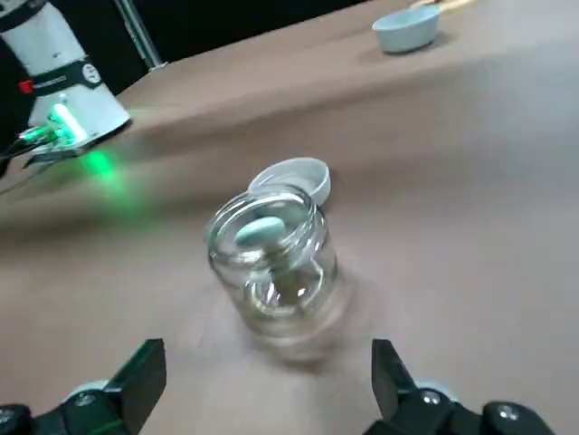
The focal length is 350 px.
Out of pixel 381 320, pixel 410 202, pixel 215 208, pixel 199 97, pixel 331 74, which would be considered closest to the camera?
pixel 381 320

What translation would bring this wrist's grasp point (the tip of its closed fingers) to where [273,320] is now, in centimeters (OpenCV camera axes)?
(-0.3, 1.6, 8.7)

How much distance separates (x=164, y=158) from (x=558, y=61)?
555 millimetres

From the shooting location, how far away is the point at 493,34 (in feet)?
1.830

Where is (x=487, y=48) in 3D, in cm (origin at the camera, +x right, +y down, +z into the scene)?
(29.5, -25.6, 52.2)

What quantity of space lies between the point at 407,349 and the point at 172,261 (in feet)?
0.755

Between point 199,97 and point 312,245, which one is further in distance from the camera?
point 199,97

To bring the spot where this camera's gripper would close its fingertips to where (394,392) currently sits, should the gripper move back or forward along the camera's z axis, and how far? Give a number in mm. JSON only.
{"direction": "back", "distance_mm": 50}

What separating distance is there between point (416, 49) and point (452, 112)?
275 millimetres

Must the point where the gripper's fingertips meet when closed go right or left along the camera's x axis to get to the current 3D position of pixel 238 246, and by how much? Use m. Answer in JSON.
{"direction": "left", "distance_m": 0.026}

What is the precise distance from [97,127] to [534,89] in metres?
0.751

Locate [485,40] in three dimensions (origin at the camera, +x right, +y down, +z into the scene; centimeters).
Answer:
(30.9, -28.3, 55.1)

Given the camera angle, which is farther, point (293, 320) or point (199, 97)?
point (199, 97)

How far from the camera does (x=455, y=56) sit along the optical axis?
1.752 feet

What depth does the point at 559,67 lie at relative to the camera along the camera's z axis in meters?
0.412

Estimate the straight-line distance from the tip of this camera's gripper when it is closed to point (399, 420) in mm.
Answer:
81

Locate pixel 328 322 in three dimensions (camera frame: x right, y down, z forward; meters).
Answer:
(0.026, 0.069, 0.234)

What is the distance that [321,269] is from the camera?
0.817ft

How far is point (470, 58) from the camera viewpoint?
51.0 cm

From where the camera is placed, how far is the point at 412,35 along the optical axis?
593 millimetres

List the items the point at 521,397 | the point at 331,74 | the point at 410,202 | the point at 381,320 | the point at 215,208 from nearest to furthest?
the point at 521,397 → the point at 381,320 → the point at 410,202 → the point at 215,208 → the point at 331,74

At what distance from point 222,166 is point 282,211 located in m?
0.249

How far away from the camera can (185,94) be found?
85.2 cm

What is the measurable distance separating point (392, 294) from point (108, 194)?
1.458ft

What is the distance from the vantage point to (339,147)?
41.8 centimetres

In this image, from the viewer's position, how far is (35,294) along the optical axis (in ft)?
1.188

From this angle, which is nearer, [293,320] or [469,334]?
[469,334]
